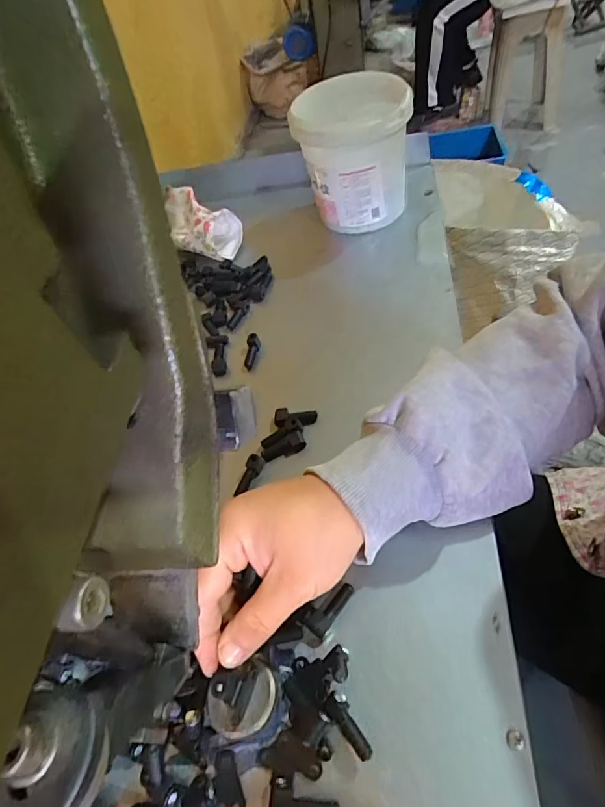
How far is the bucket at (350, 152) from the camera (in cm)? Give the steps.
Endpoints: (350, 72), (350, 234)
Actual size ~ 17.9 cm
Apparent size = 234 - 72 = 162 px
Focal length ~ 470 px
Distance = focal length * actual size / apparent size = 470 * 17.9 / 162 = 51.9 cm
